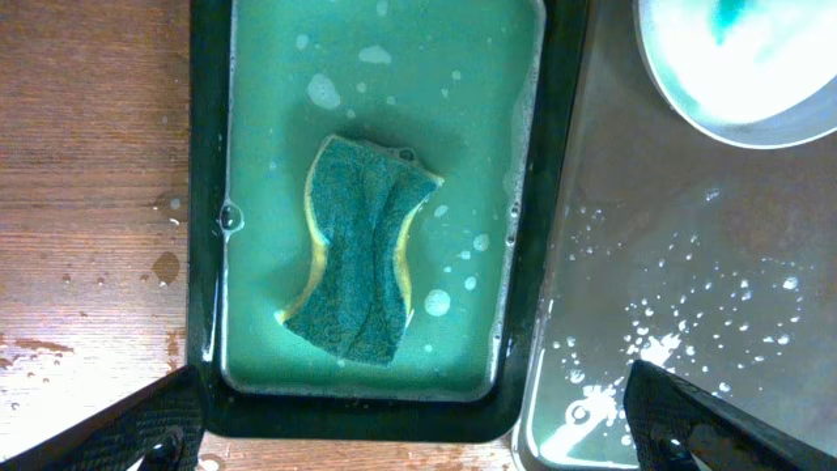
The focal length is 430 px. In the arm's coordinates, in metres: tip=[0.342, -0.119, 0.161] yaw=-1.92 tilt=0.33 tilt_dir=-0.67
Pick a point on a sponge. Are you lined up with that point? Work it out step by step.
Sponge: at (360, 255)
Spot straight below the gripper: (391, 258)
Offset right in the picture: about -0.017 m
Offset up in the picture: about 0.001 m
Picture right, in the arm's axes = (cos(yaw), sin(yaw)) = (cos(-1.92), sin(-1.92)) = (-0.342, -0.940)
Picture up, in the arm's axes = (-sin(yaw), cos(yaw)) = (0.940, -0.342)
Move = offset right * picture right + offset up * picture up = -0.017 * (-0.342, -0.940) + 0.001 * (0.940, -0.342) = (0.007, 0.016) m
Target = tip + move = (0.342, -0.119) + (0.007, 0.016) = (0.349, -0.103) m
Length of the move = sqrt(0.007^2 + 0.016^2) = 0.017 m
Lined up (within 0.02 m)? 0.017 < 0.02, so yes
